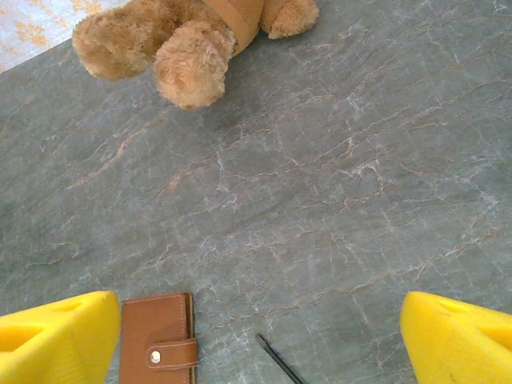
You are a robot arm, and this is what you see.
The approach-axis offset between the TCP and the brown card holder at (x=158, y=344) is 0.118 m.
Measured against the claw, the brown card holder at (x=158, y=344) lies left.
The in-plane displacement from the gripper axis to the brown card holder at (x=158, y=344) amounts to 0.089 m to the left and 0.170 m down.
